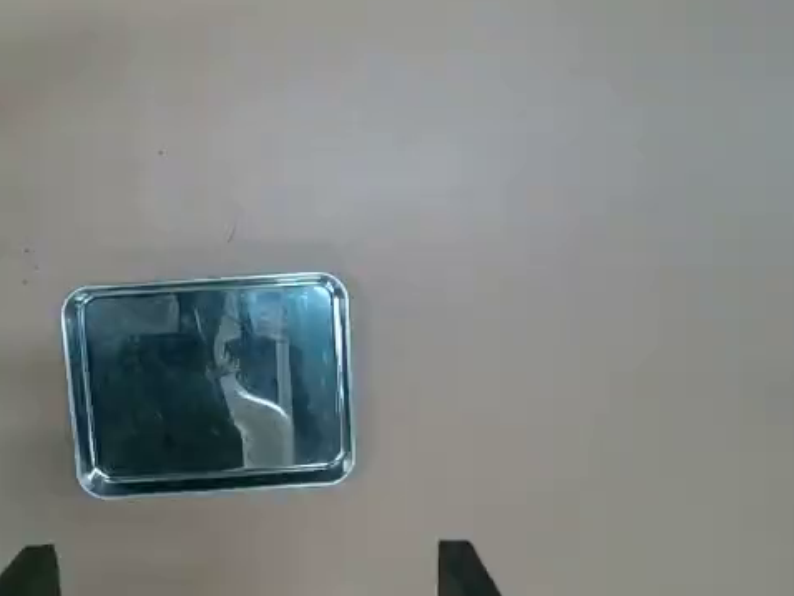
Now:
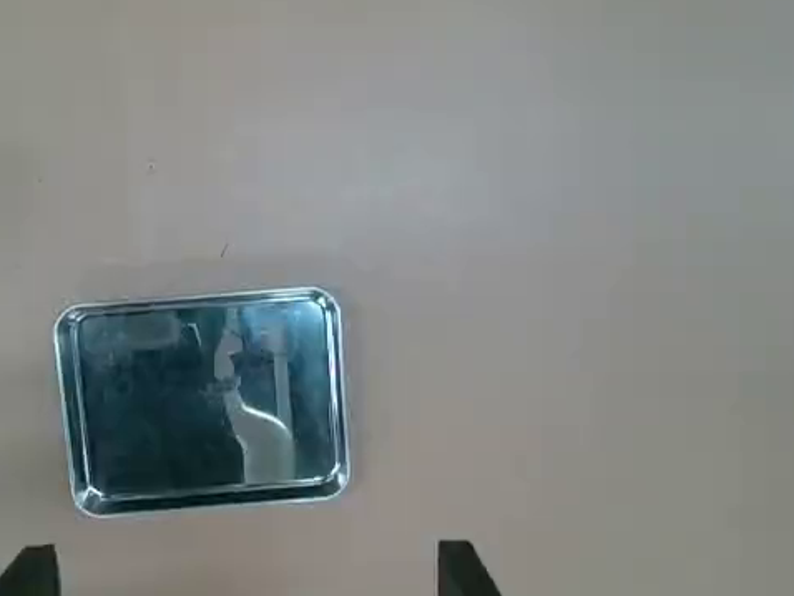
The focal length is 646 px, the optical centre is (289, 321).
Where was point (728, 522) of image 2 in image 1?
[728, 514]
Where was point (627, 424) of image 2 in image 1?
[630, 415]
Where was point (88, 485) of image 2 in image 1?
[94, 467]
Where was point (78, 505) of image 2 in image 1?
[84, 487]
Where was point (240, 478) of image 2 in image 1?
[239, 463]
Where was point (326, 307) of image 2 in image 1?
[334, 293]
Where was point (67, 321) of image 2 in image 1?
[74, 303]
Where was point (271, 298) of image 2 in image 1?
[278, 282]
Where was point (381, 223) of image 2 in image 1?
[390, 210]
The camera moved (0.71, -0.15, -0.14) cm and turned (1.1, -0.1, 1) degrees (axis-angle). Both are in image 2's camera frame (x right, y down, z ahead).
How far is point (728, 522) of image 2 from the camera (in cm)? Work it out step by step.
Match in image 1: (728, 514)
Lens distortion: small
Without the rotation = (728, 514) rotated by (-1.1, 0.1, -1) degrees = (736, 520)
Shift in x = 736 - 728 = 8 px, too small to triangulate
Depth by eye ~ 64.4 cm
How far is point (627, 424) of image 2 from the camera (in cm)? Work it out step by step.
Match in image 1: (630, 415)
Lens distortion: small
Without the rotation = (630, 415) rotated by (-1.1, 0.1, -1) degrees = (634, 422)
Shift in x = 634 - 627 = 7 px, too small to triangulate
Depth by eye ~ 63.2 cm
